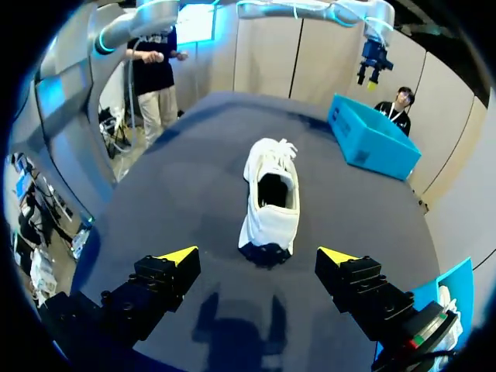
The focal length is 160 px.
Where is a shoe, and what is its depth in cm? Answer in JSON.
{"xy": [273, 216], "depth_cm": 18.1}
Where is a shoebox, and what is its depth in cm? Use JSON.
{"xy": [374, 145], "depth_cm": 39.1}
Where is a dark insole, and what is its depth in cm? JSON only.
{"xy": [271, 195], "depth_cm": 26.6}
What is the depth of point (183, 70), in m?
1.499
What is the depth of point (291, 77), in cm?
131.6
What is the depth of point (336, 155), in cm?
48.9
